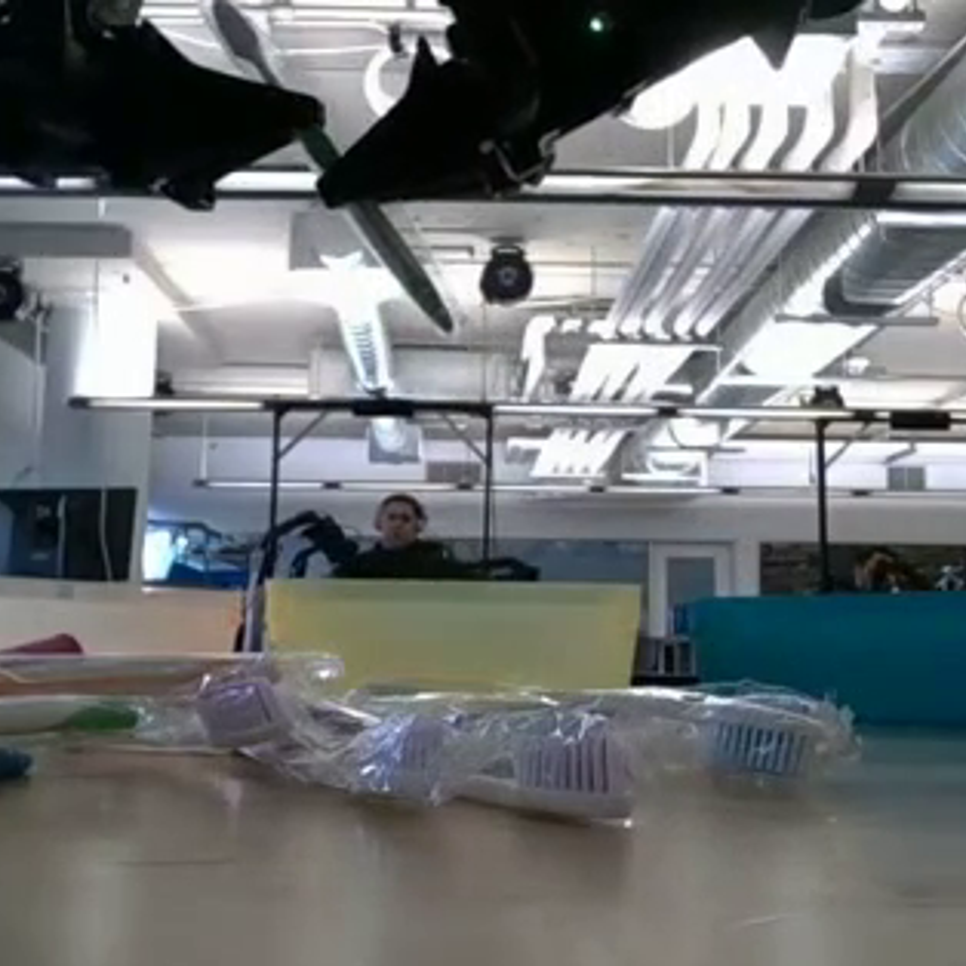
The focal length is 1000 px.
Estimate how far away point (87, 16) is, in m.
0.43
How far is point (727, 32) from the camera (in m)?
0.43
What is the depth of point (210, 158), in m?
0.47
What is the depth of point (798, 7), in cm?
41.4
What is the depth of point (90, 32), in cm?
43.6
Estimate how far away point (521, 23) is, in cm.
36.5
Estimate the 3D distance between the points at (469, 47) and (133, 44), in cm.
15.5
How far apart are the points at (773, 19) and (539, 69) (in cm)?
12.6
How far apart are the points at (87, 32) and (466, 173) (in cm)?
17.4
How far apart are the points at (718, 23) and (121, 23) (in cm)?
27.4
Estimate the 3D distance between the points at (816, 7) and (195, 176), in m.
0.30
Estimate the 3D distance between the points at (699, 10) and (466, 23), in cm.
12.0
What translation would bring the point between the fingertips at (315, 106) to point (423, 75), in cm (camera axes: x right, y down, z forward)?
4.9, -0.2, -2.5
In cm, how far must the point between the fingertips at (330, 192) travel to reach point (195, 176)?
6.7
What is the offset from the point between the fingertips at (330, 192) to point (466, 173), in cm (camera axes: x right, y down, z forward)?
6.2, 0.2, -2.9
